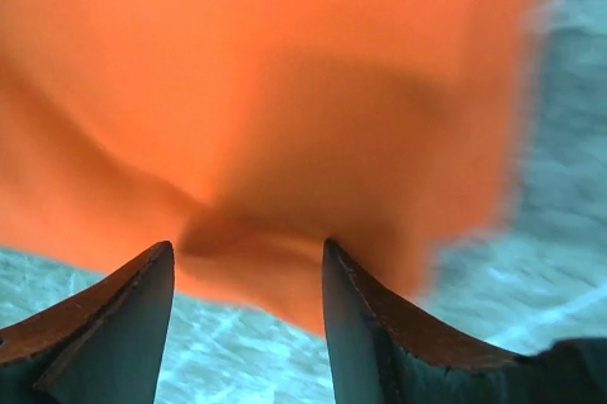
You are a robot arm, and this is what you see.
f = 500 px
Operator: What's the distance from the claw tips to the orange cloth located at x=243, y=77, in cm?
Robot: 5.2
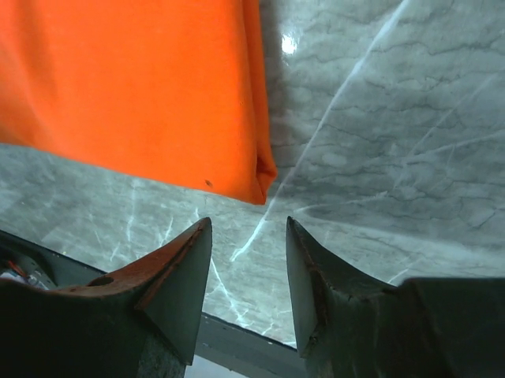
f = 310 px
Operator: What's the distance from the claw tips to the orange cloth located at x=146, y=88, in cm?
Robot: 7.5
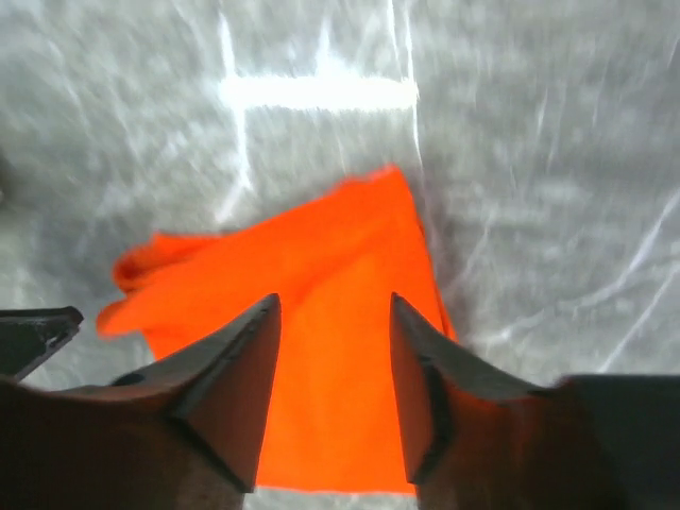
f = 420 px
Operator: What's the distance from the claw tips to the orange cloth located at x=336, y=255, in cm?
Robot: 9.9
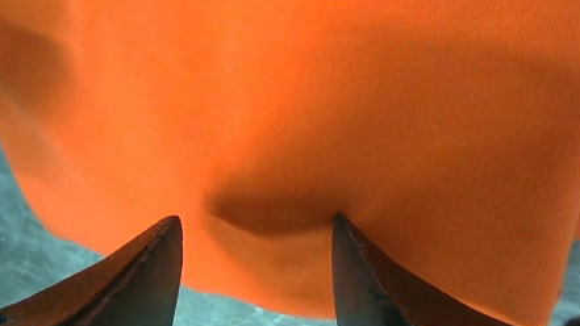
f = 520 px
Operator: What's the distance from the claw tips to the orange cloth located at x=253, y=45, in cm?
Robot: 5.1
